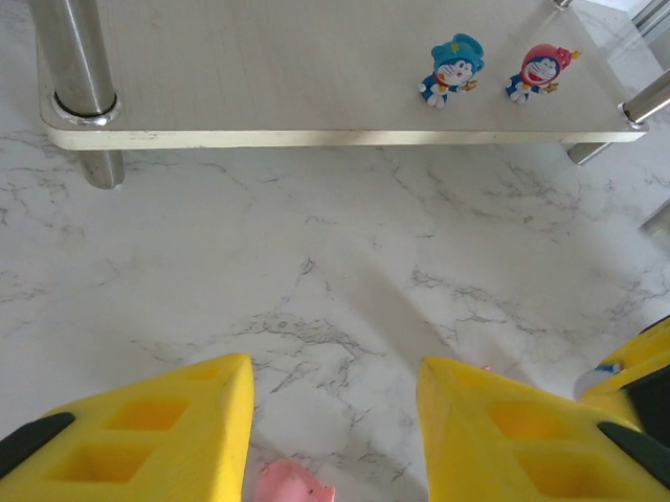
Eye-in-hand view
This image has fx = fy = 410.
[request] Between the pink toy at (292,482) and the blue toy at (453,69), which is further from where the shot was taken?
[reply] The blue toy.
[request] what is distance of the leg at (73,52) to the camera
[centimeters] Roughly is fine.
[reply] 17 cm.
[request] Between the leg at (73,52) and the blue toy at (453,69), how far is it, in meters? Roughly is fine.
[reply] 0.21 m.
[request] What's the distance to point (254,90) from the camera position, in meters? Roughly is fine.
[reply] 0.25 m.
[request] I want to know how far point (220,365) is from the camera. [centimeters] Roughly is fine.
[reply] 8 cm.
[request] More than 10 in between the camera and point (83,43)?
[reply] Nope.
